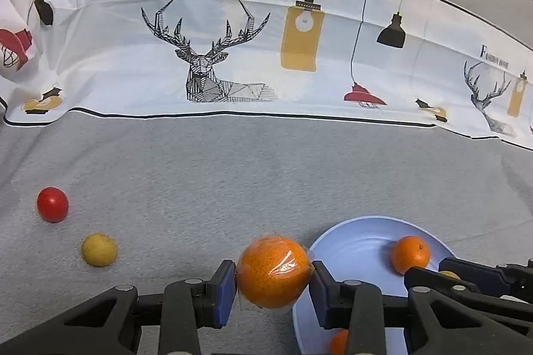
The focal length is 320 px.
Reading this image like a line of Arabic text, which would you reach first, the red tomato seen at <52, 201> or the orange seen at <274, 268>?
The orange.
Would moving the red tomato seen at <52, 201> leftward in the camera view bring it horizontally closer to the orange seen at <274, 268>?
No.
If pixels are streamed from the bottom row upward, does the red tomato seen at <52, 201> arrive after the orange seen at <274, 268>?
Yes.
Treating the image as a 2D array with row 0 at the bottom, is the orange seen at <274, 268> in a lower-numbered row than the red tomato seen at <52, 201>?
Yes.
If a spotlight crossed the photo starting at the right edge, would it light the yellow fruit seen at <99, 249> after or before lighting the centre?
After.
